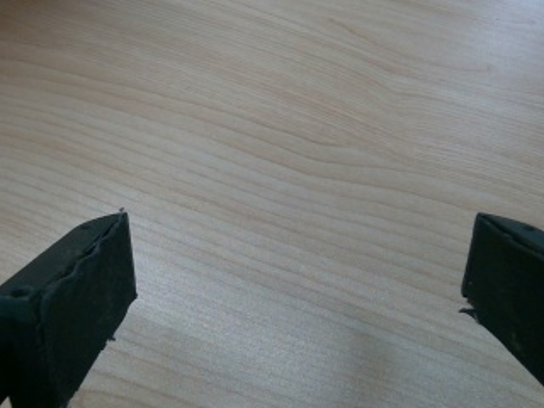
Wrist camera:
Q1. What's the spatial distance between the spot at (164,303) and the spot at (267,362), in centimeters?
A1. I get 4.3 centimeters.

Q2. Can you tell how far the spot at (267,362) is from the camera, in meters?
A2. The camera is 0.127 meters from the spot at (267,362).

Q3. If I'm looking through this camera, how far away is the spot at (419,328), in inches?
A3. Close to 5.4 inches.

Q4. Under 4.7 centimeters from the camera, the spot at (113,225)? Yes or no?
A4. No

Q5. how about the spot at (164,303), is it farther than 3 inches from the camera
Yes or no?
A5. Yes

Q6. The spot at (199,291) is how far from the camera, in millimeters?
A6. Around 138 millimeters.

